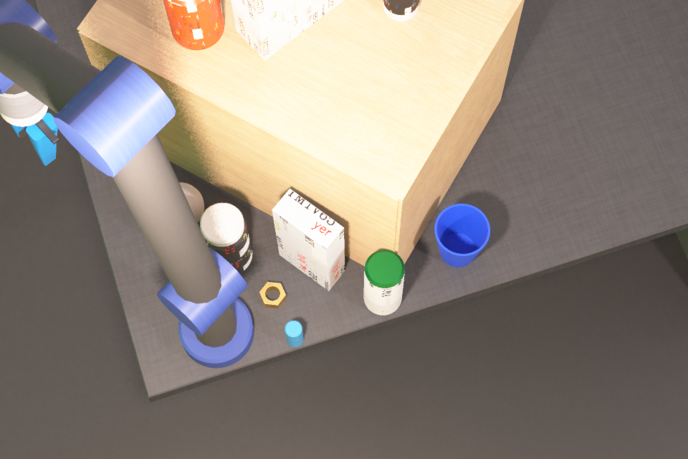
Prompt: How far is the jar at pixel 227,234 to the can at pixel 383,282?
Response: 0.7 feet

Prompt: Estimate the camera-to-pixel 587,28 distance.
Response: 6.6 feet

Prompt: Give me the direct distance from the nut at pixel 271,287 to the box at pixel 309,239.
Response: 0.6 feet

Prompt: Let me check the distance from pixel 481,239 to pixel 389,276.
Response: 0.6 feet

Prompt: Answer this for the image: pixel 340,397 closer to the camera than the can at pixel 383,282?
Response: No

